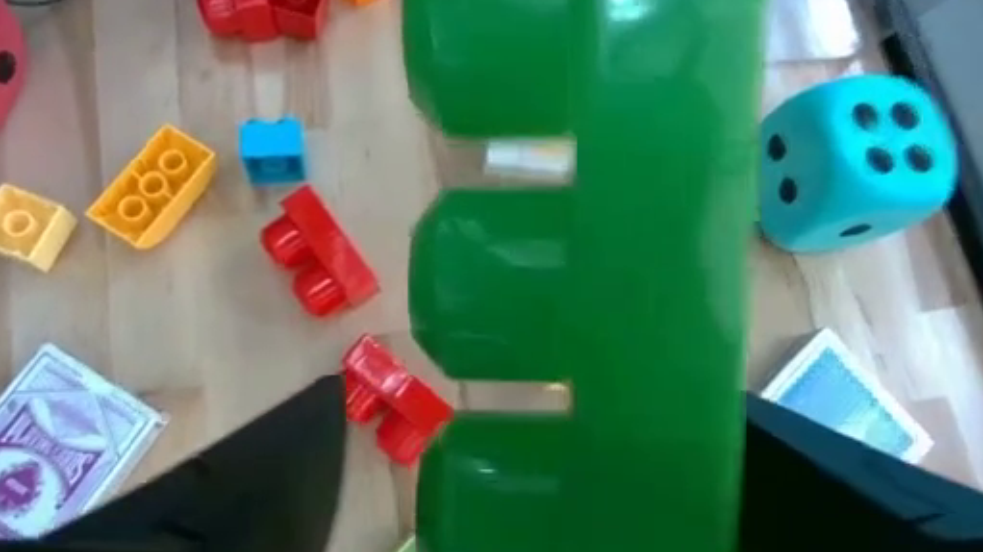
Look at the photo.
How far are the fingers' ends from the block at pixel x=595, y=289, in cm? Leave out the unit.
4.8

